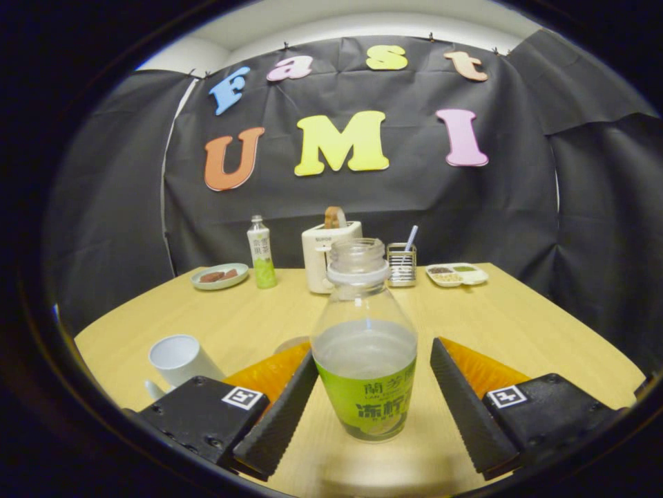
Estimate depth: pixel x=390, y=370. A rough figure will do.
Roughly 9 cm.

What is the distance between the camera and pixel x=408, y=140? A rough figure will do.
Roughly 66 cm.

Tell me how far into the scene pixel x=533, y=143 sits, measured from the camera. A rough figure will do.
Roughly 50 cm.

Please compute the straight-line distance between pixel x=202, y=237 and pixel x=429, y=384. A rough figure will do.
Roughly 98 cm.

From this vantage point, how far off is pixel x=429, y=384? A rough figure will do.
Roughly 19 cm.

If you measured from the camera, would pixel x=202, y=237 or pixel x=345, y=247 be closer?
Pixel x=345, y=247.

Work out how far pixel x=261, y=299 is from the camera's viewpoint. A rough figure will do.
Roughly 50 cm.

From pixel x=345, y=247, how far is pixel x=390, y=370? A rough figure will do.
Roughly 8 cm.

